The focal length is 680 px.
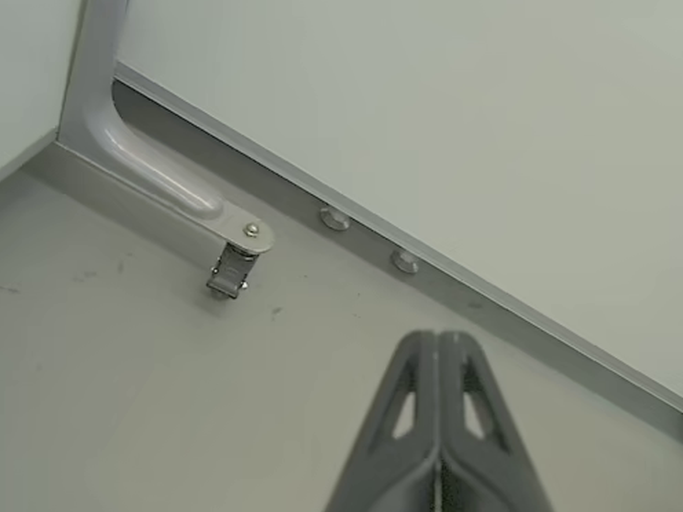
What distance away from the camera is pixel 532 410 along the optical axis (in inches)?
30.13

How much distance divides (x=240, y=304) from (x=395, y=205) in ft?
0.65

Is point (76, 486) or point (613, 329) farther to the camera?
point (613, 329)

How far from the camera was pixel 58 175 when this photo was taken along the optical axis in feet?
2.28

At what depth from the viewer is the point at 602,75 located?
59.4 cm

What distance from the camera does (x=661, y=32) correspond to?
0.56 metres

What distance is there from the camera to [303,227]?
809 mm

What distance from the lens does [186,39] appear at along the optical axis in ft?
2.25

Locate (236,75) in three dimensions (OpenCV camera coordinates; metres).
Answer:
(-0.101, -0.179, 0.693)

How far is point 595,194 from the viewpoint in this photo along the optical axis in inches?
26.09

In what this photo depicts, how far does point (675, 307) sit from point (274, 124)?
0.48 meters

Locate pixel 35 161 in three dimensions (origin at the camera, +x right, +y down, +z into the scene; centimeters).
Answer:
(-29.6, -9.1, 69.4)

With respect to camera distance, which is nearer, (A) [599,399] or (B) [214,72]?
(B) [214,72]

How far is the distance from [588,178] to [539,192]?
0.168ft

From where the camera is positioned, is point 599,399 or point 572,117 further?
point 599,399

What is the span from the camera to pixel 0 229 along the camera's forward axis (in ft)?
2.06

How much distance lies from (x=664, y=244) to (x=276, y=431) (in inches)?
17.31

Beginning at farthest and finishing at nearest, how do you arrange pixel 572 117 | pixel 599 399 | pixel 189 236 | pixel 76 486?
pixel 599 399, pixel 189 236, pixel 572 117, pixel 76 486

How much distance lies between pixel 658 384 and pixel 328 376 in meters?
0.42

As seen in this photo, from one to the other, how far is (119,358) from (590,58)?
489mm

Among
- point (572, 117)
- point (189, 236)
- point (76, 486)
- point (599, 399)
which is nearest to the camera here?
point (76, 486)

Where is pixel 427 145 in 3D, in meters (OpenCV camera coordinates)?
(0.089, -0.112, 0.681)

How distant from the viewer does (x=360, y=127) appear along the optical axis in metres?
0.69
